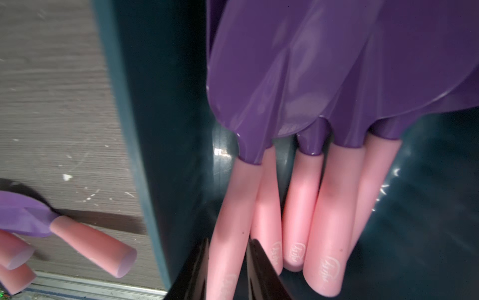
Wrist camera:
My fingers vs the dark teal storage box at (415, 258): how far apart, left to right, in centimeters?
That's 11.6 cm to the right.
